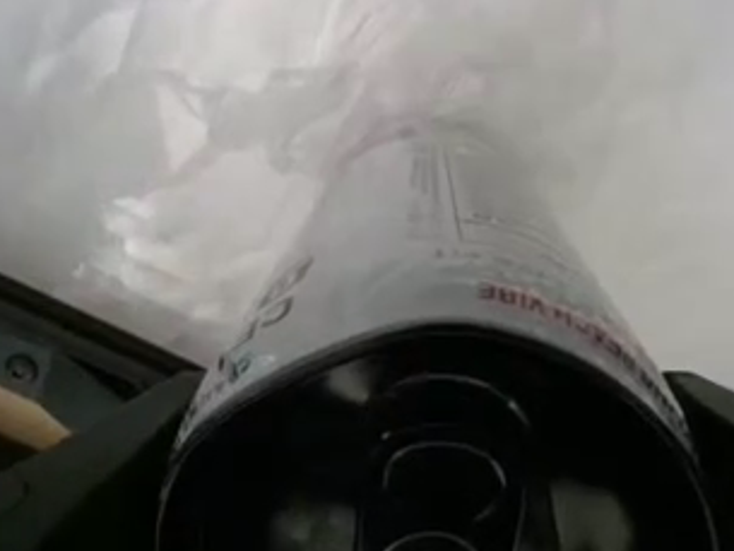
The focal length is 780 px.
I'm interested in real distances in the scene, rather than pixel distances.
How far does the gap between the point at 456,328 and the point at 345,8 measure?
0.506 ft

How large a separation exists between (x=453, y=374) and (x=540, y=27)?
15.5 cm

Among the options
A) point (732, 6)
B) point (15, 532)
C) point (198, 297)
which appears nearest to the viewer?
point (15, 532)

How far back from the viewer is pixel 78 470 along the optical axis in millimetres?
73

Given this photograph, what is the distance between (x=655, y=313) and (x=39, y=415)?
192 mm

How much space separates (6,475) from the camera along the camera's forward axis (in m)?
0.073

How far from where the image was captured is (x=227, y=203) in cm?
22.9

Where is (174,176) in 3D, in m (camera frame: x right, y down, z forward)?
(-0.057, -0.029, 0.227)

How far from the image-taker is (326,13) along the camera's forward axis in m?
0.209

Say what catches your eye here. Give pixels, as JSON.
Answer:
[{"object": "black-topped can", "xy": [436, 309]}]

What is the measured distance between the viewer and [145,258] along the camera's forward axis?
0.236 m

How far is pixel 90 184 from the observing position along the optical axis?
0.229m

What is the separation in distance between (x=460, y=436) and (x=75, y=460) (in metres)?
0.038

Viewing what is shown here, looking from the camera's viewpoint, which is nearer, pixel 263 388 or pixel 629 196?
pixel 263 388

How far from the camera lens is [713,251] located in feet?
0.738

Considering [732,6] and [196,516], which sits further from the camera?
[732,6]

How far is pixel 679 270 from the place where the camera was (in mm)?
228

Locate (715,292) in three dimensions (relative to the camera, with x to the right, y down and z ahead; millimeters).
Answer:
(102, 5, 229)
